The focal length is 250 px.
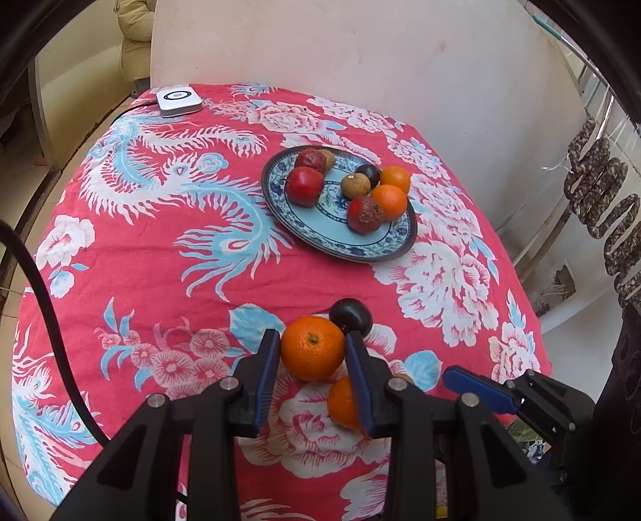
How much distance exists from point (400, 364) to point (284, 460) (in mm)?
98

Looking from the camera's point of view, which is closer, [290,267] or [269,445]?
[269,445]

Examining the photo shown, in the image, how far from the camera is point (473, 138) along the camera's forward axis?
0.474 metres

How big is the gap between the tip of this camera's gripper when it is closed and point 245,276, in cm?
5.9

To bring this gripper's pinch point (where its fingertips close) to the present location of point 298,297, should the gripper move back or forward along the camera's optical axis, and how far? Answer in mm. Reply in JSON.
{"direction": "forward", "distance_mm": 28}

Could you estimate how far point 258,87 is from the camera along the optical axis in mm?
327

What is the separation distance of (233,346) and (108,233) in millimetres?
132

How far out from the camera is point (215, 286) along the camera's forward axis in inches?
5.76

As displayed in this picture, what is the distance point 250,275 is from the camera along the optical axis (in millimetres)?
158

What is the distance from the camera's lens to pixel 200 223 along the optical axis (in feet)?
0.548

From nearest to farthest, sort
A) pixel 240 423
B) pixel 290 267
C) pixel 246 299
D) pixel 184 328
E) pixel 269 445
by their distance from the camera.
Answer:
pixel 240 423 → pixel 269 445 → pixel 184 328 → pixel 246 299 → pixel 290 267

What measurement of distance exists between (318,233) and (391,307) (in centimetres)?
8.0

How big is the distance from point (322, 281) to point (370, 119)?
1.300ft

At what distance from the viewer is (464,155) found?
1.730 feet

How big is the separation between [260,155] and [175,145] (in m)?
0.095

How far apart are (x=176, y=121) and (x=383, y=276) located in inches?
11.88

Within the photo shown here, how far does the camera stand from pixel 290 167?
21.9 cm

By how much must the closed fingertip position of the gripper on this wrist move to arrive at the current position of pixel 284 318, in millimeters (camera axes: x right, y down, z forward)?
(-15, -8, 18)

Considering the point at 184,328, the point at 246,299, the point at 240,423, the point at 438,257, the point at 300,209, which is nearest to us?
the point at 240,423

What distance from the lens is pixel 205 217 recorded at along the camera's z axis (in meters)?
0.171

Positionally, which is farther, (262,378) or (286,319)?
(286,319)

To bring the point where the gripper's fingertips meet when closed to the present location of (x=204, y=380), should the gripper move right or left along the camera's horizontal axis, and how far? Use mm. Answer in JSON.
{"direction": "left", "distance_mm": 57}

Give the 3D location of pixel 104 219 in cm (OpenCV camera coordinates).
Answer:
(-16.5, -4.4, 14.3)

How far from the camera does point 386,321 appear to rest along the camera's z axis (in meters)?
0.168

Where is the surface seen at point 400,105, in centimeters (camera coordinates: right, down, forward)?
(19.4, -35.9, 40.4)

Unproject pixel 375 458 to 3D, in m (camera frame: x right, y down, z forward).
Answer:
(0.040, 0.111, 0.114)

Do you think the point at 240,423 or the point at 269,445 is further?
the point at 269,445
